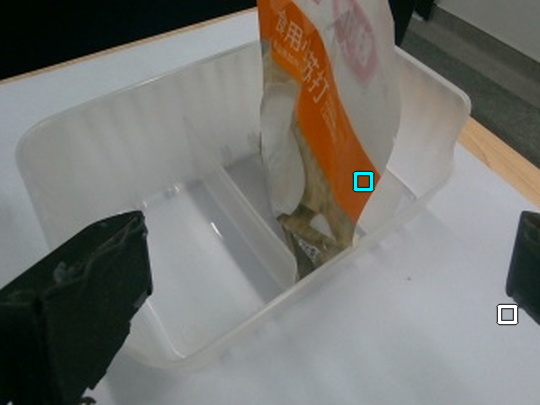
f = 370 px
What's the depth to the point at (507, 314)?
23.1 centimetres
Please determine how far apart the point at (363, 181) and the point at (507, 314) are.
17.2 centimetres
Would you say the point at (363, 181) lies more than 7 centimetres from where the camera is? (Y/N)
Y
